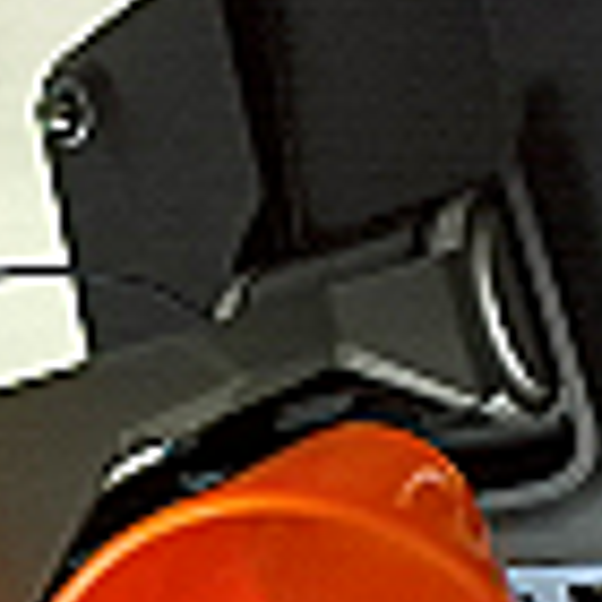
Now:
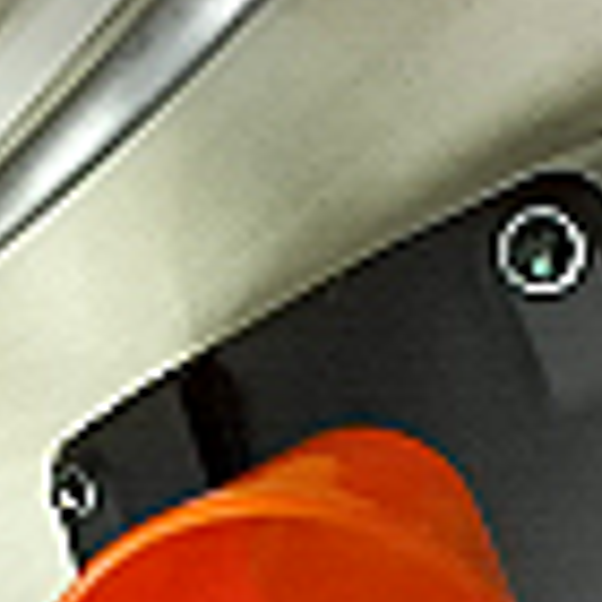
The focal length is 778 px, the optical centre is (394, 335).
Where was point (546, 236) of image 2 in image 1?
out of view
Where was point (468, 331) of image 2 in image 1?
out of view
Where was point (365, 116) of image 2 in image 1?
out of view
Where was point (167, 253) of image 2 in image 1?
out of view
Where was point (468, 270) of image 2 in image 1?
out of view
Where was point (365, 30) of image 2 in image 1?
out of view
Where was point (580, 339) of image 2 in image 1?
out of view
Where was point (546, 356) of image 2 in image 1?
out of view
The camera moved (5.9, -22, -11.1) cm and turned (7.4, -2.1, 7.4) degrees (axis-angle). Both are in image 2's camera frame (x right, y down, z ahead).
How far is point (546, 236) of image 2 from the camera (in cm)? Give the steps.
Same point in image 1: out of view, so can't triangulate
Depth by eye ≈ 48.4 cm
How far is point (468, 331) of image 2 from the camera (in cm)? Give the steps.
Same point in image 1: out of view, so can't triangulate
Depth by eye ≈ 52.7 cm
